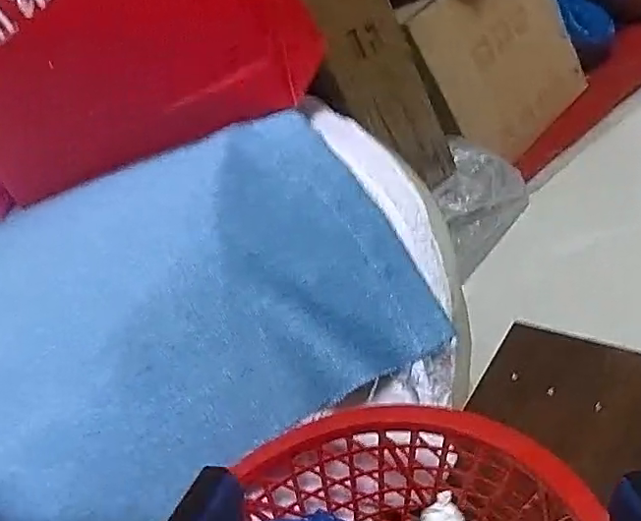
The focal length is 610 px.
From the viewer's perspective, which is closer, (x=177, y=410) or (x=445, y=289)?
(x=177, y=410)

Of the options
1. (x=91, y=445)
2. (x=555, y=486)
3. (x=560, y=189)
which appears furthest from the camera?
(x=560, y=189)

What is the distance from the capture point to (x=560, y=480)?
20.4 centimetres

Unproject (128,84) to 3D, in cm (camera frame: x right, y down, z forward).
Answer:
(-13.7, -12.3, 39.8)

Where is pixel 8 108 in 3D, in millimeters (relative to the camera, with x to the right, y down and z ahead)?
(-255, -125, 433)

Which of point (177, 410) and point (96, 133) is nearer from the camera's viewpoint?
point (177, 410)

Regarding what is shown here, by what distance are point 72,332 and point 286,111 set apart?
19.9 cm

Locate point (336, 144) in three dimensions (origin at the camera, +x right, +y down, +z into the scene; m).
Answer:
(0.010, -0.079, 0.412)

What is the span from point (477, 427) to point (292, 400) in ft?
0.337

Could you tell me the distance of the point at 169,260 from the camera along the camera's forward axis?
0.338 meters

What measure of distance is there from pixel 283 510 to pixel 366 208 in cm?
17.8

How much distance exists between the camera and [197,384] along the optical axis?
29.7cm

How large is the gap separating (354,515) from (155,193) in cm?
24.4

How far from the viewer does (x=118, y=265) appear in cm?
36.4

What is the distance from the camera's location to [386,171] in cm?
40.8

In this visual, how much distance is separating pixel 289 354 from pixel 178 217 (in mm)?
115

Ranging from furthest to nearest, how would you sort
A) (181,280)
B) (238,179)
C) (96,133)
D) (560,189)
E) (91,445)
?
(560,189) → (96,133) → (238,179) → (181,280) → (91,445)

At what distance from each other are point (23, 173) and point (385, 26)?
1.401 feet

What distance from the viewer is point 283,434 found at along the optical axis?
29.4 cm

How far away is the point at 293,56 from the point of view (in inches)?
15.86

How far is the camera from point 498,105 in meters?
0.866

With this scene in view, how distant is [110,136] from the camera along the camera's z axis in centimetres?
44.4
